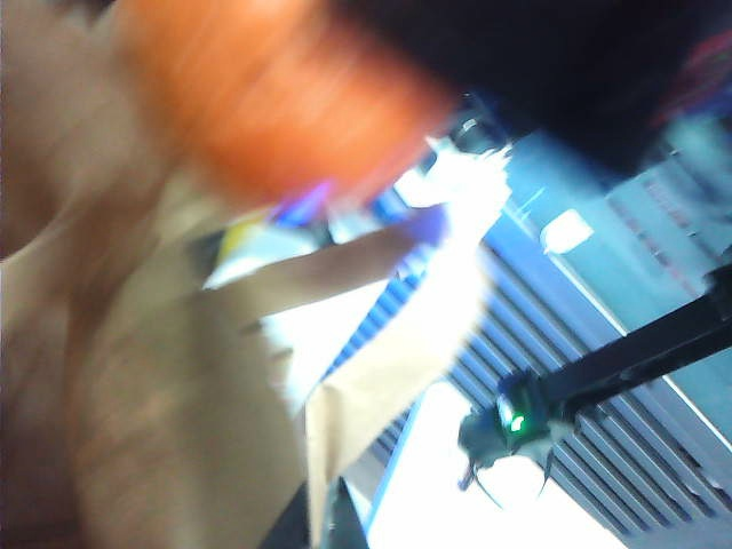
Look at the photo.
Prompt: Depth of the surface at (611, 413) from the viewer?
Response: 1.147m.

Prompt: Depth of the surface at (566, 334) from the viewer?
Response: 1.072m.

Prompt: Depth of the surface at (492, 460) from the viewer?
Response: 0.566m.

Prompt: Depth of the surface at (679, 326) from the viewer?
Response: 0.441m.

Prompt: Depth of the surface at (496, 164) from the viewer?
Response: 0.739m.

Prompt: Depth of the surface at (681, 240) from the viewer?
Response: 0.919m.

